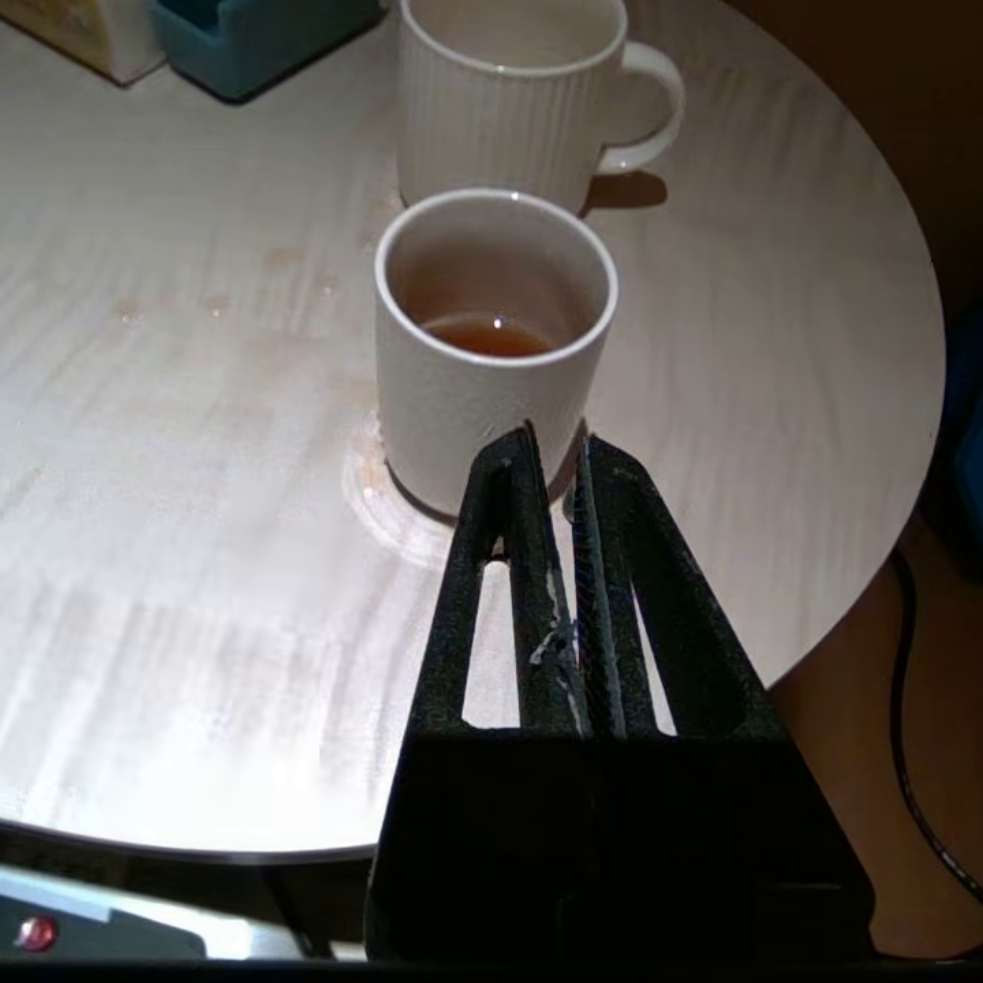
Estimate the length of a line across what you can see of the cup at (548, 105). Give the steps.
Actual span ~ 12.3 cm
Endpoints: (402, 105), (683, 105)
Apparent span = 683 - 402 = 281 px
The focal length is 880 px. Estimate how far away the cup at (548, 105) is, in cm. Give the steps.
Distance = focal length * actual span / apparent span = 880 * 12.3 / 281 = 38.5 cm
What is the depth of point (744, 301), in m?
0.407
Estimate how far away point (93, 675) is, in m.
0.293
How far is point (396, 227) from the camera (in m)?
0.262
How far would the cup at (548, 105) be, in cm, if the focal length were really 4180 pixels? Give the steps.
Distance = focal length * actual span / apparent span = 4180 * 12.3 / 281 = 183.0 cm
